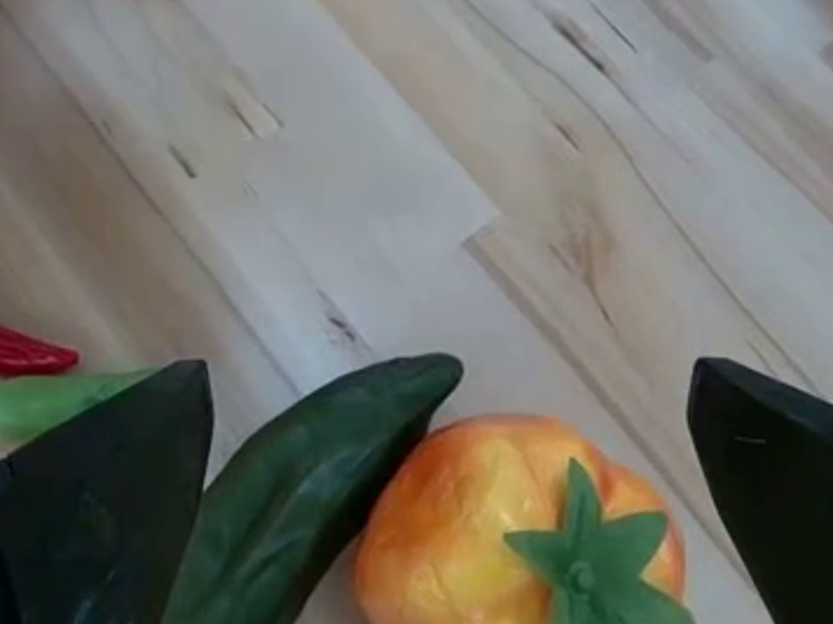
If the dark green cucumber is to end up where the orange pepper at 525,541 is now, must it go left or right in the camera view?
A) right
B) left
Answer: A)
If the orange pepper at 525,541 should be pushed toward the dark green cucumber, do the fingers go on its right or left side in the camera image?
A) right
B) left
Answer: A)
